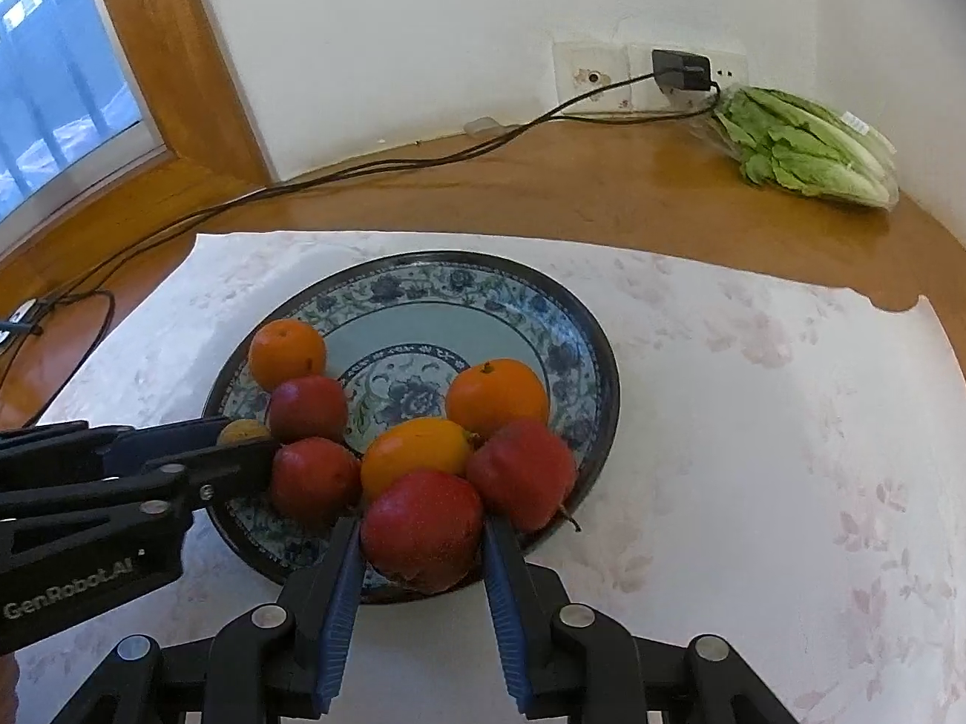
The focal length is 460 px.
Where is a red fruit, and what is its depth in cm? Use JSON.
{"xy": [423, 529], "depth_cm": 10.8}
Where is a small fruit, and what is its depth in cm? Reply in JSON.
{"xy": [286, 348], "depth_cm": 18.4}
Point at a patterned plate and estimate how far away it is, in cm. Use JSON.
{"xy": [406, 321], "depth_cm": 22.1}
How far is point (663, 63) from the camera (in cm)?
33.1
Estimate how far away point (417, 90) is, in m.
0.392
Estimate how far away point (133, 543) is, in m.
0.083
